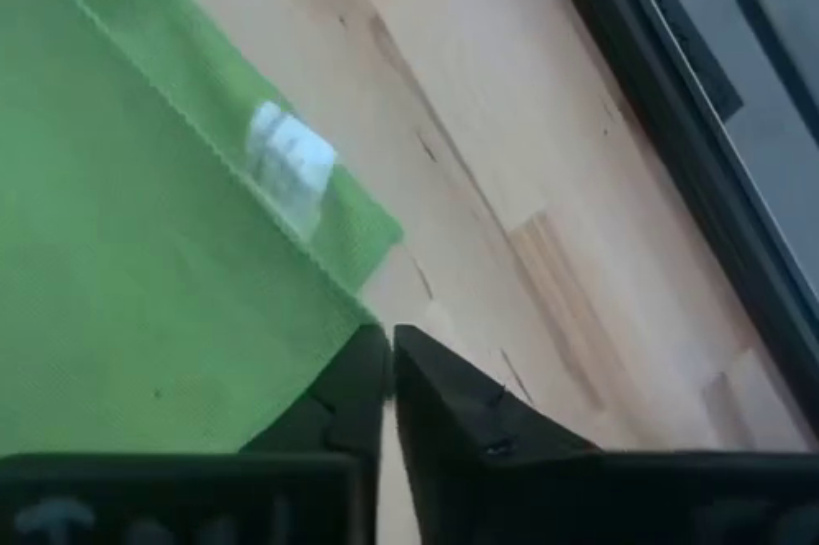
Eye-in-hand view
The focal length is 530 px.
The small white tag is roughly 2 inches across.
